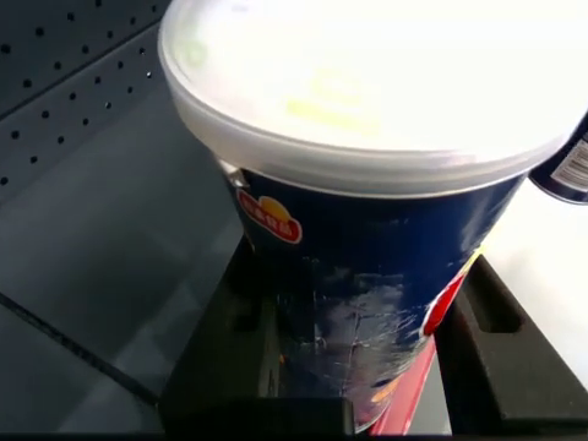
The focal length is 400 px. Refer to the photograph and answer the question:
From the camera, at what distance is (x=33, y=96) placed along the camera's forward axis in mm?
302

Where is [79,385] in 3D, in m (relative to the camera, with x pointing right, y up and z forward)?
(-0.117, -0.091, 0.229)

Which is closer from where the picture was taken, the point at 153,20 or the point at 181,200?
the point at 181,200

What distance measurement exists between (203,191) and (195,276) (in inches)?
2.80

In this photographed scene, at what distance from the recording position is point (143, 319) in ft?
0.819

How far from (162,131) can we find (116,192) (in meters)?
0.070

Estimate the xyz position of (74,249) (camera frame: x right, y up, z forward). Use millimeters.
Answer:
(-146, -20, 281)

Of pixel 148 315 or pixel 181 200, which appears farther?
pixel 181 200

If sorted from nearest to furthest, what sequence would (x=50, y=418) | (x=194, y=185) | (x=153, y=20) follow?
1. (x=50, y=418)
2. (x=194, y=185)
3. (x=153, y=20)

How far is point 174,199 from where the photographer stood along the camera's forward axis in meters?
0.304

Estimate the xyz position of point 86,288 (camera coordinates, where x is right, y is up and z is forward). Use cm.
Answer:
(-13.0, -4.3, 26.4)

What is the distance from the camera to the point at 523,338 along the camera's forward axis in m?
0.073

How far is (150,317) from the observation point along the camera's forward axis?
0.250 metres

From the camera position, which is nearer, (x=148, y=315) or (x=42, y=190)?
(x=148, y=315)

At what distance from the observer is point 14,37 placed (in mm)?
278

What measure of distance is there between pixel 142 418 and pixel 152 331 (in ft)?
0.156

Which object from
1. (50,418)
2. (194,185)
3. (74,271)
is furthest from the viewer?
(194,185)

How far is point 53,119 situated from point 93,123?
34 mm

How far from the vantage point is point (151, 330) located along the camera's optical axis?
24.5 centimetres

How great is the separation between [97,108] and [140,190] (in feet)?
0.304

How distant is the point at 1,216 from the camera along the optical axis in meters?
0.300

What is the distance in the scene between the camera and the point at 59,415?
22.0 centimetres

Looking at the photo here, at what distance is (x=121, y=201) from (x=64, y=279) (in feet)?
0.218
